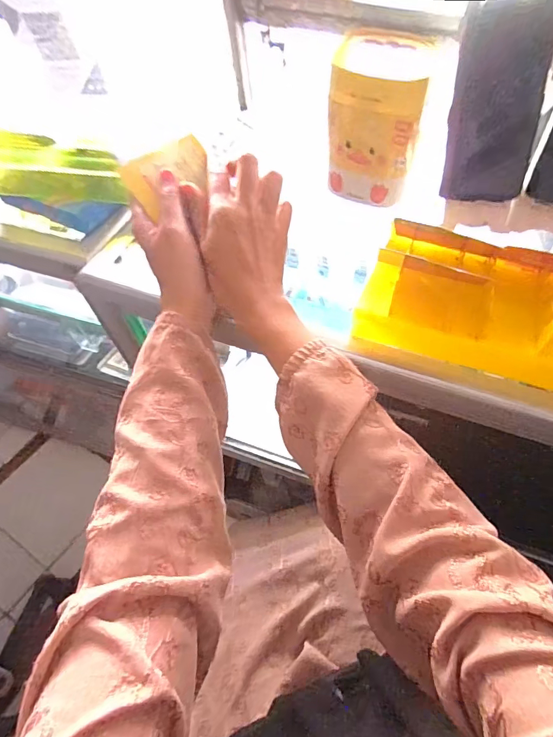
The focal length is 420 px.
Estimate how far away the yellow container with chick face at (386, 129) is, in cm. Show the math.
Opposite edges: (388, 33), (355, 202)
Real size ≈ 18.9 cm
Apparent size = √((388 − 355)² + (202 − 33)²) = 172 px
Depth = focal length × real size ÷ apparent size = 420 × 18.9 ÷ 172 = 46.2 cm
